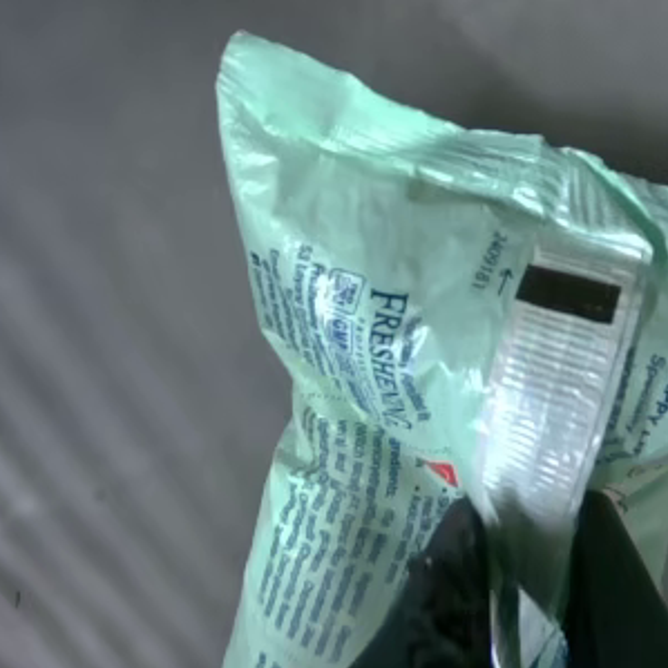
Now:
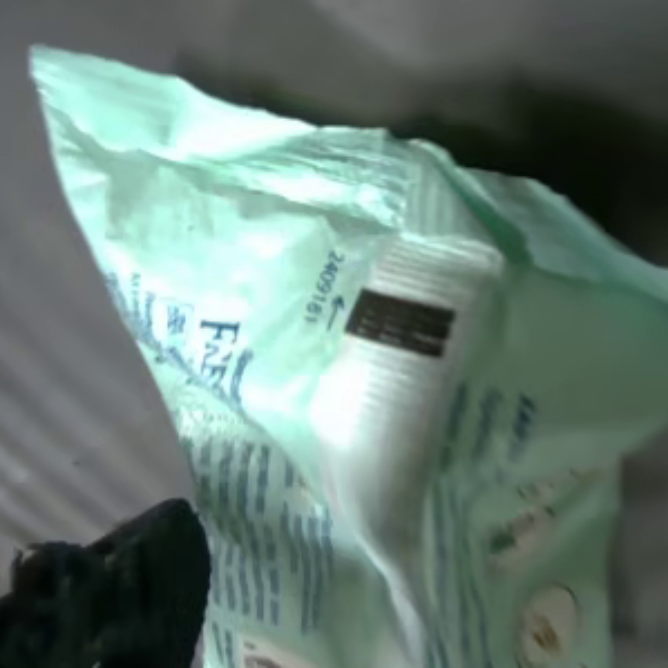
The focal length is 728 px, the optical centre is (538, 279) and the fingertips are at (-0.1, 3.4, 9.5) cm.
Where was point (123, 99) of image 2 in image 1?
[301, 89]
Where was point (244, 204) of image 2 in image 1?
[409, 190]
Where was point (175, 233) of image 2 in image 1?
[344, 211]
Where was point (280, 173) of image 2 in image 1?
[441, 166]
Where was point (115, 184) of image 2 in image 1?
[284, 165]
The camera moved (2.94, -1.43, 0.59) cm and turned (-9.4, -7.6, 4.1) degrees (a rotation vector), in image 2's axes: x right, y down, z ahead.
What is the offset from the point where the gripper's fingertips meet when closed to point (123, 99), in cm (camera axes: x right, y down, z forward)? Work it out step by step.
Match in image 1: (301, 89)
Lens distortion: small
Corrected for the turn = (301, 89) rotated by (9.4, 7.6, -4.1) degrees = (377, -21)
Disparity in x = 377 - 123 = 254 px
Pixels from centre = 377 - 538 = -161 px
Depth = (focal length · move right - pixels from centre · move ahead) / disparity = (728 · 2.94 - (-161) · 0.59) / 254 = (2140.32 - (-94.99)) / 254 = 2235.31 / 254 = 8.8 cm
Right of the camera = (x - centre x) · depth / focal length = (123 - 538) · 8.8 / 728 = -5.0 cm
Down from the camera = (y - centre y) · depth / focal length = (99 - 279) · 8.8 / 728 = -2.2 cm
Offset = (right, down, depth) - fingertips = (-5.0, -2.2, 8.8) - (-0.1, 3.4, 9.5) = (-4.9, -5.6, -0.7) cm
If I closed now, would that point be between the fingertips? no
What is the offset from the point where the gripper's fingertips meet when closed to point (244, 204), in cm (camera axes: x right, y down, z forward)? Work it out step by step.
Match in image 1: (409, 190)
Lens distortion: small
Corrected for the turn = (409, 190) rotated by (9.4, 7.6, -4.1) degrees = (494, 74)
Disparity in x = 494 - 244 = 250 px
Pixels from centre = 494 - 538 = -44 px
Depth = (focal length · move right - pixels from centre · move ahead) / disparity = (728 · 2.94 - (-44) · 0.59) / 250 = (2140.32 - (-25.96)) / 250 = 2166.28 / 250 = 8.7 cm
Right of the camera = (x - centre x) · depth / focal length = (244 - 538) · 8.7 / 728 = -3.5 cm
Down from the camera = (y - centre y) · depth / focal length = (204 - 279) · 8.7 / 728 = -0.9 cm
Offset = (right, down, depth) - fingertips = (-3.5, -0.9, 8.7) - (-0.1, 3.4, 9.5) = (-3.4, -4.3, -0.8) cm
If I closed now, would that point be between the fingertips? no
